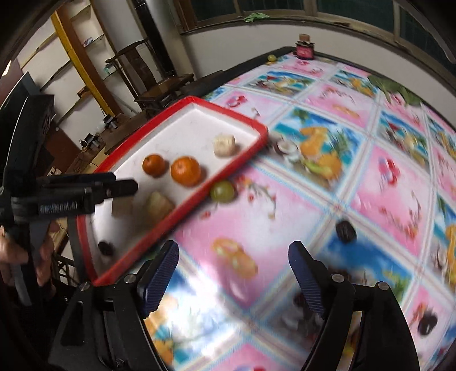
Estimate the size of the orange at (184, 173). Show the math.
Physical size ≈ 3.4 cm
Edge pixels: (180, 183), (193, 157)
Apparent size = √((193 − 180)² + (183 − 157)²) = 29 px
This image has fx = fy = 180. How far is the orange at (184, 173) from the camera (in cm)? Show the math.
Depth = focal length × physical size ÷ apparent size = 180 × 3.4 ÷ 29 = 21.1 cm
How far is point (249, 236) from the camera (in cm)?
17.5
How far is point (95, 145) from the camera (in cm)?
125.7
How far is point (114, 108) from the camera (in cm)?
140.3
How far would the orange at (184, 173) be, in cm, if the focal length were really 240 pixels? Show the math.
Depth = focal length × physical size ÷ apparent size = 240 × 3.4 ÷ 29 = 28.1 cm
